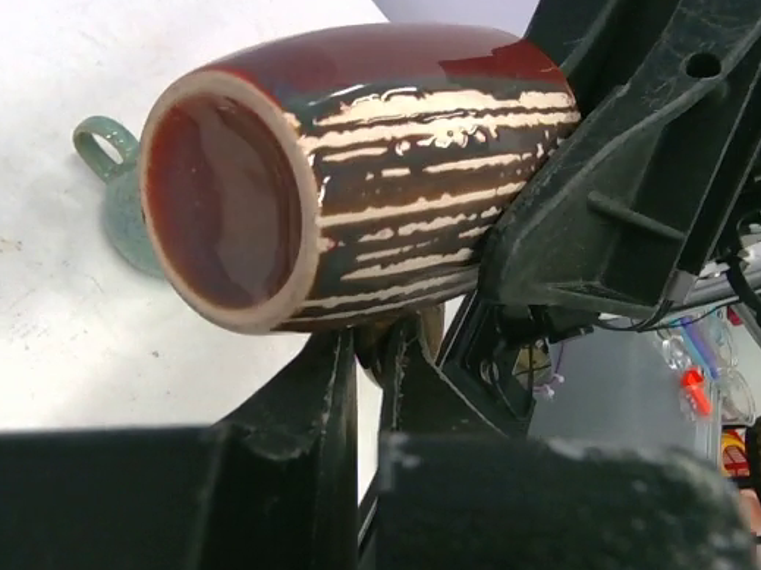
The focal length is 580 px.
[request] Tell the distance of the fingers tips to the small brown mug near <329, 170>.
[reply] 6.1 cm
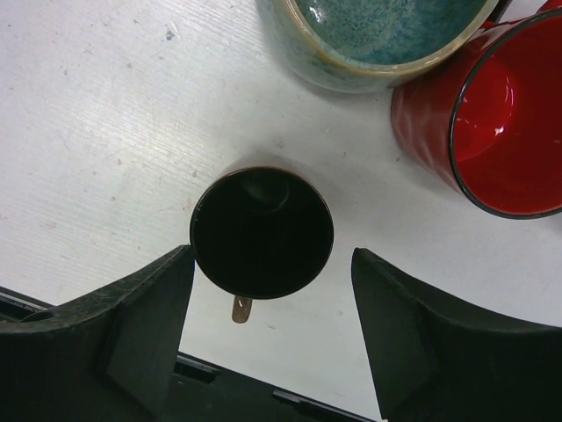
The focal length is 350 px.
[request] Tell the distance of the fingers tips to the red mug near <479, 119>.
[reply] 16.9 cm
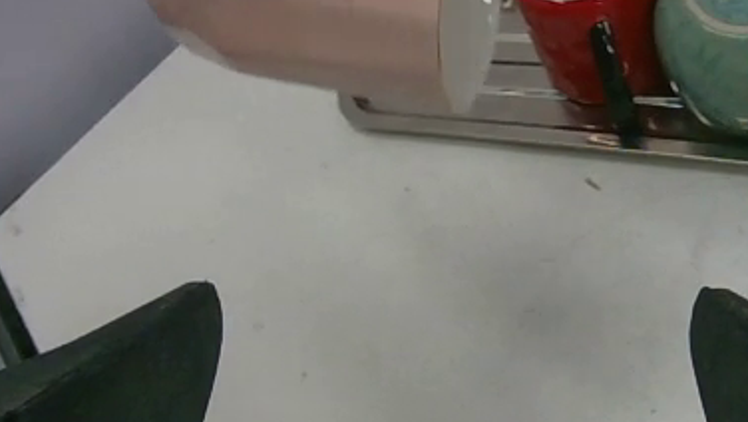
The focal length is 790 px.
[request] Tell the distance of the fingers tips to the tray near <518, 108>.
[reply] 36.9 cm
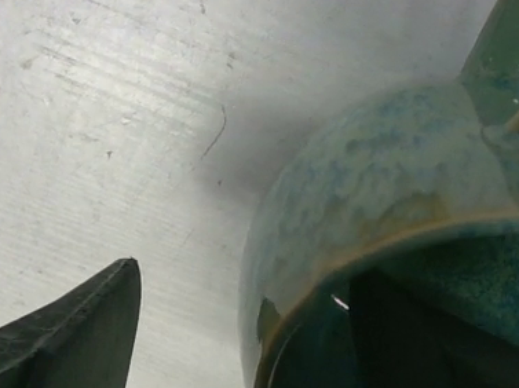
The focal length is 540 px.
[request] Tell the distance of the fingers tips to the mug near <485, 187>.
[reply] 7.5 cm
